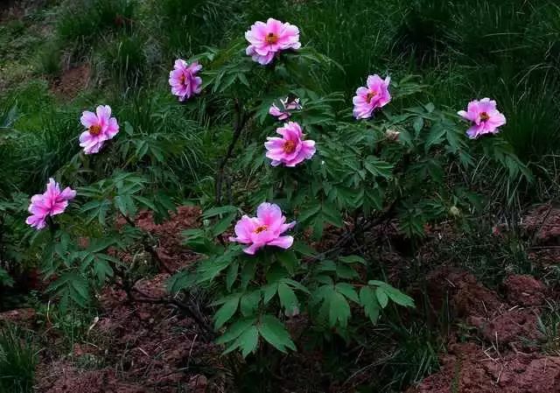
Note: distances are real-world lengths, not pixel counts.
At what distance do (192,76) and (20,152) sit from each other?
2251 mm

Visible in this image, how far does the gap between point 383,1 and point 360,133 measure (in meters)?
2.87

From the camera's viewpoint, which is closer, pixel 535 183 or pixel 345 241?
pixel 345 241

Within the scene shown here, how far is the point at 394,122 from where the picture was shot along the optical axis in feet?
8.04

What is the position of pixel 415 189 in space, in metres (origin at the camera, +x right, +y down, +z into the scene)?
(0.47, -0.02, 2.58)

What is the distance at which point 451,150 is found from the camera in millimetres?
2385

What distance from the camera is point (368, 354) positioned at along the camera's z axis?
250 cm

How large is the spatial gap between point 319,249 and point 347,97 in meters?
1.35

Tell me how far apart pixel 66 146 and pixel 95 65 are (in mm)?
1615

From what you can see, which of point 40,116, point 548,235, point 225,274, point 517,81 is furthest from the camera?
point 40,116

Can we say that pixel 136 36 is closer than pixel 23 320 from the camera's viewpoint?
No

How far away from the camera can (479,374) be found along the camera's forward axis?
2266mm

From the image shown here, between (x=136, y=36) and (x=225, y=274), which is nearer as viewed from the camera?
(x=225, y=274)

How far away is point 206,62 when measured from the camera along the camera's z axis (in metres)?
2.59

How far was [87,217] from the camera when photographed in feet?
7.41

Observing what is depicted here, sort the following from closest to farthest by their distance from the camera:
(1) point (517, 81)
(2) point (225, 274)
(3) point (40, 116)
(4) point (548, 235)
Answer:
1. (2) point (225, 274)
2. (4) point (548, 235)
3. (1) point (517, 81)
4. (3) point (40, 116)

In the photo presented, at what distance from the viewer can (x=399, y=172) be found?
2586 mm

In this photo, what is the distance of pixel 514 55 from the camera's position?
3963 millimetres

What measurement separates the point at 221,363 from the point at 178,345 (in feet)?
1.02

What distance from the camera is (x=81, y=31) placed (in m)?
6.25

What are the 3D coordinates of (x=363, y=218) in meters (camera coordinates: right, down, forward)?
(0.30, 0.08, 2.65)

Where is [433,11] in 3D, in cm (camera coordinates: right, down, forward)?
(95, -114, 457)

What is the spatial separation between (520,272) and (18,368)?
6.09ft
